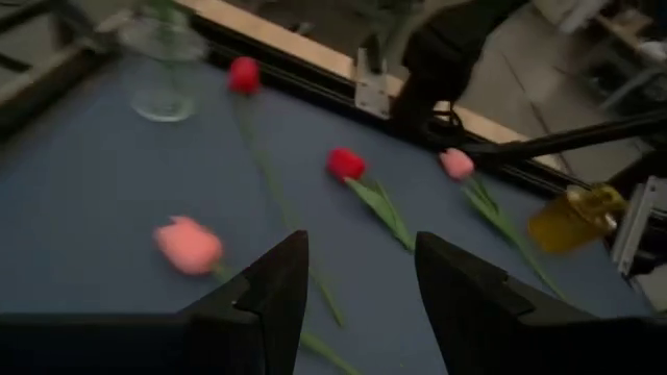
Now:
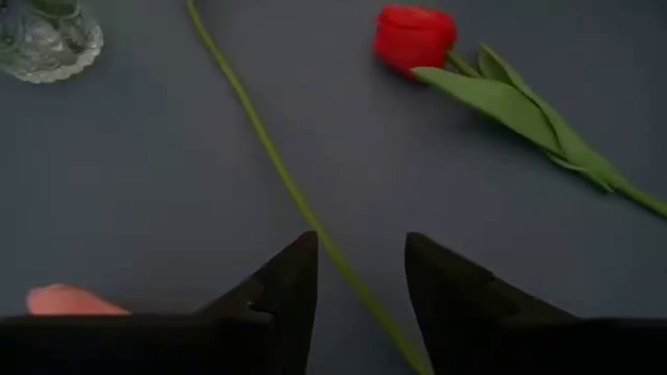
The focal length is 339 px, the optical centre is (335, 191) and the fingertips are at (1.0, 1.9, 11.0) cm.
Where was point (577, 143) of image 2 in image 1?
[403, 229]
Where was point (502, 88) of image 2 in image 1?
[380, 198]
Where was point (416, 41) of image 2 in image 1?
[348, 166]
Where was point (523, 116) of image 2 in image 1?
[385, 213]
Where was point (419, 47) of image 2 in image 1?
[349, 169]
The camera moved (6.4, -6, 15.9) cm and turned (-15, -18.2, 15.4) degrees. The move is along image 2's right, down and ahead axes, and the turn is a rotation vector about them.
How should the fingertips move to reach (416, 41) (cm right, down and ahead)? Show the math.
In image 1: (348, 166)
Lens distortion: small
Without the rotation = (348, 166) rotated by (15, 18.2, -15.4) degrees = (443, 50)
Shift in x = 443 - 416 = 27 px
Pixels from centre = 443 - 335 = 108 px
Depth = (focal length × move right - pixels from centre × move ahead) / shift = (339 × 6.4 - 108 × 15.9) / 27 = (2169.6 - 1717.2) / 27 = 452.4 / 27 = 16.8 cm
Right of the camera = (x - centre x) × depth / focal length = (416 - 335) × 16.8 / 339 = 4.0 cm
Down from the camera = (y - centre y) × depth / focal length = (41 - 191) × 16.8 / 339 = -7.4 cm
From the fingertips = (right, down, depth) - fingertips = (4.0, -7.4, 16.8) - (1.0, 1.9, 11.0) = (3.0, -9.3, 5.8) cm
Between the fingers? no
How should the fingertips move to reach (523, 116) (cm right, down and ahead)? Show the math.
In image 1: (385, 213)
Lens distortion: small, but there's too little parallax to triangulate reliably
Depth ≈ 15.0 cm
Right of the camera = (x - centre x) × depth / focal length = (523 - 335) × 15.0 / 339 = 8.3 cm
Down from the camera = (y - centre y) × depth / focal length = (116 - 191) × 15.0 / 339 = -3.3 cm
From the fingertips = (right, down, depth) - fingertips = (8.3, -3.3, 15.0) - (1.0, 1.9, 11.0) = (7.3, -5.2, 4.0) cm
Between the fingers? no
